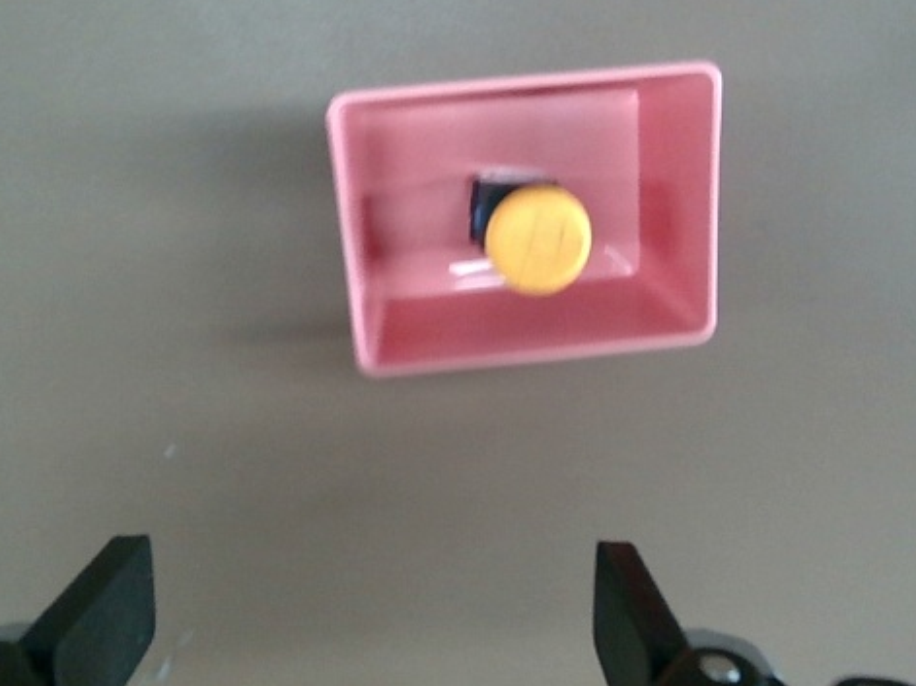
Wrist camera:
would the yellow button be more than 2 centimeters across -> yes
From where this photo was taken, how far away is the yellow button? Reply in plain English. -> About 27.4 centimeters from the camera.
